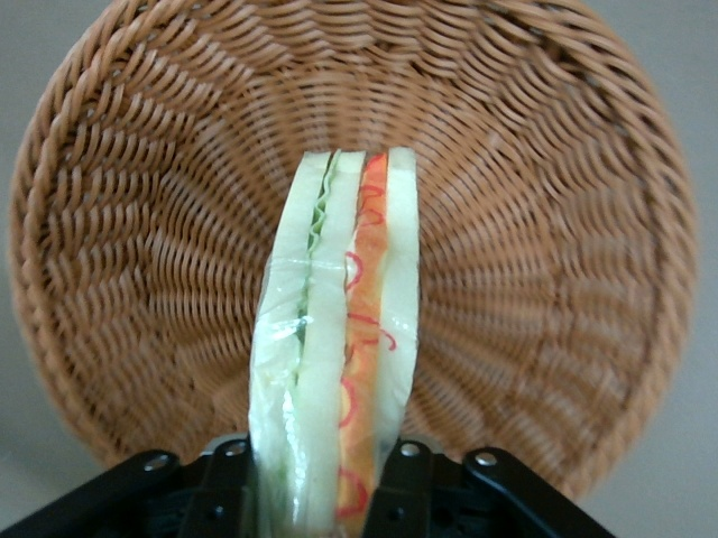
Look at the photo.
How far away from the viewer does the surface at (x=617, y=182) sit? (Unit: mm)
182 millimetres.
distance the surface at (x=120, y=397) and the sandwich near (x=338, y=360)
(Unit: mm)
158 millimetres.
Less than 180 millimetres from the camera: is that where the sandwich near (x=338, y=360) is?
Yes.
